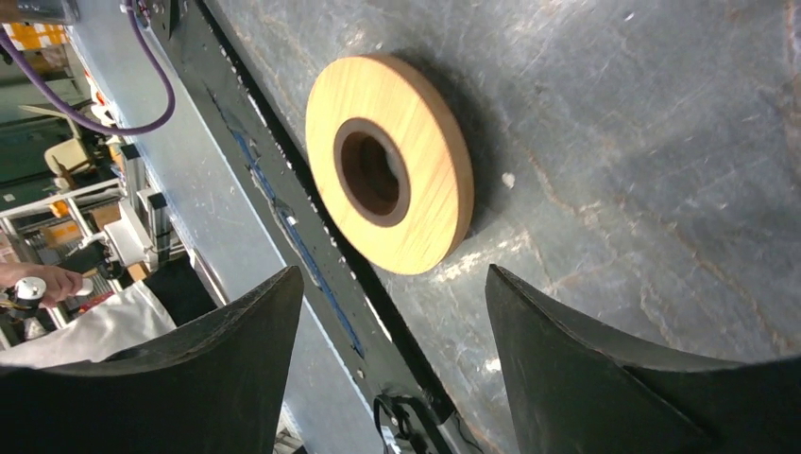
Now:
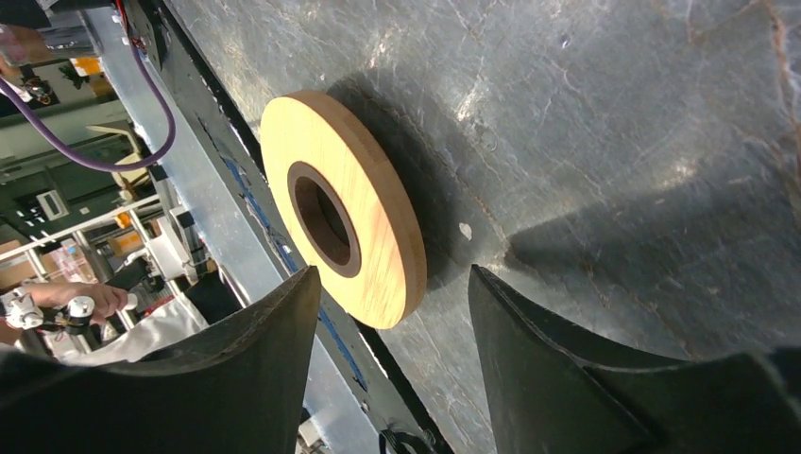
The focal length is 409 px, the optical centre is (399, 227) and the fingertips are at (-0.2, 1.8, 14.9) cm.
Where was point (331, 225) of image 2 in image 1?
[369, 182]
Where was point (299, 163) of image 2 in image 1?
[356, 119]
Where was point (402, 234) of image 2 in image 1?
[461, 176]
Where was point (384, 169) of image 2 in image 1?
[449, 121]
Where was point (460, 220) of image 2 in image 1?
[504, 171]
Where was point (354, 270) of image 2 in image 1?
[397, 218]
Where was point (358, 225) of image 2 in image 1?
[413, 172]
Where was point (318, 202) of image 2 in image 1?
[359, 160]
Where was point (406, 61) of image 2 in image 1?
[476, 31]
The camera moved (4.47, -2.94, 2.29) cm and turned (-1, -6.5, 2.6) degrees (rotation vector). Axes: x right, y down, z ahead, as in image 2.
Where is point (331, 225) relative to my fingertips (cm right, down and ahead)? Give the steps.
In image 1: (369, 182)
Lens distortion: small
With the camera's turn undone = (369, 182) rotated by (1, 6.5, -2.6) degrees = (413, 175)
Disparity in x = 413 - 331 = 82 px
Pixels from centre = 413 - 399 = 14 px
Depth = (focal length * move right - pixels from centre * move ahead) / disparity = (409 * 4.47 - 14 * 2.29) / 82 = (1828.23 - 32.06) / 82 = 1796.17 / 82 = 21.9 cm
Right of the camera = (x - centre x) * depth / focal length = (331 - 399) * 21.9 / 409 = -3.6 cm
Down from the camera = (y - centre y) * depth / focal length = (225 - 227) * 21.9 / 409 = -0.1 cm
Offset = (right, down, depth) - fingertips = (-3.6, -0.1, 21.9) - (-0.2, 1.8, 14.9) = (-3.4, -1.9, 7.0) cm
Between the fingers? no
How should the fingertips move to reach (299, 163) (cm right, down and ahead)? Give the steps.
In image 1: (356, 119)
Lens distortion: small
With the camera's turn undone = (356, 119) rotated by (1, 6.5, -2.6) degrees = (397, 113)
Disparity in x = 397 - 299 = 98 px
Pixels from centre = 397 - 399 = -2 px
Depth = (focal length * move right - pixels from centre * move ahead) / disparity = (409 * 4.47 - (-2) * 2.29) / 98 = (1828.23 - (-4.58)) / 98 = 1832.81 / 98 = 18.7 cm
Right of the camera = (x - centre x) * depth / focal length = (299 - 399) * 18.7 / 409 = -4.6 cm
Down from the camera = (y - centre y) * depth / focal length = (163 - 227) * 18.7 / 409 = -2.9 cm
Offset = (right, down, depth) - fingertips = (-4.6, -2.9, 18.7) - (-0.2, 1.8, 14.9) = (-4.4, -4.7, 3.8) cm
Between the fingers? no
